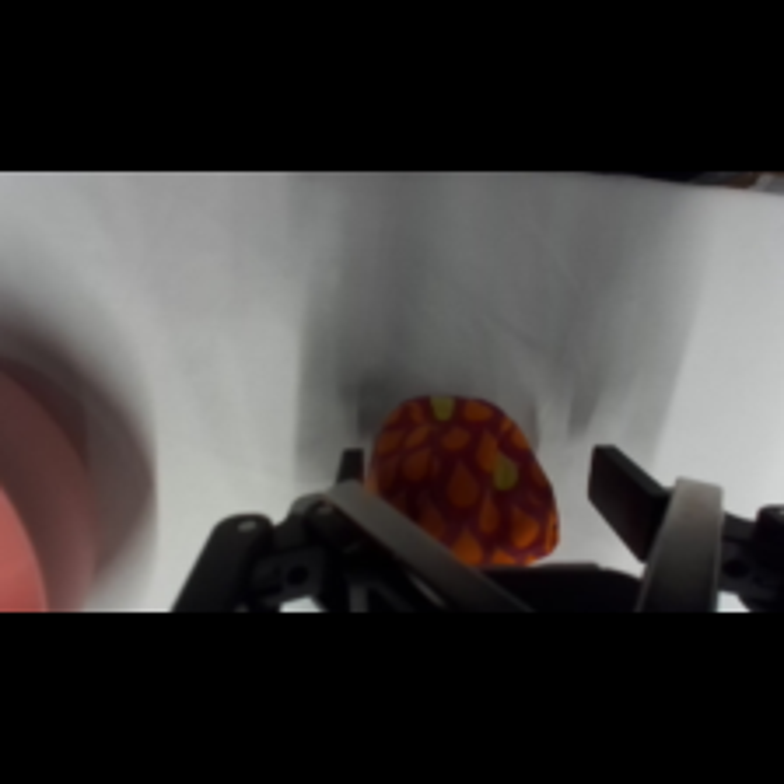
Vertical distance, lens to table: 168mm
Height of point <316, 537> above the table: 75mm
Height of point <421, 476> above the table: 43mm
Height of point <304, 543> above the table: 75mm
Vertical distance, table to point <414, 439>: 34mm
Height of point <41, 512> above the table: 50mm
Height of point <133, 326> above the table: 0mm
